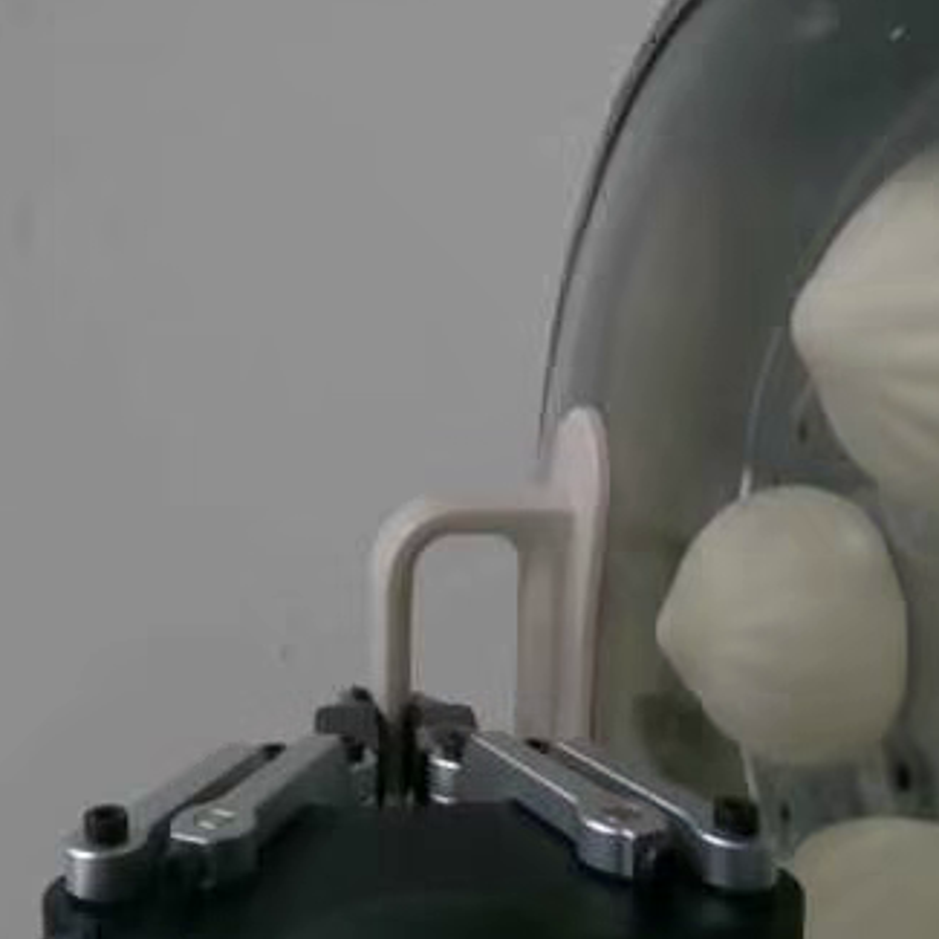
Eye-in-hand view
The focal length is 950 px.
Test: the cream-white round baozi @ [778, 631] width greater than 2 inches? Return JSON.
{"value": true}

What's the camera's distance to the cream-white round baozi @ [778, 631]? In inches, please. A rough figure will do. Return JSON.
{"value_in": 10}

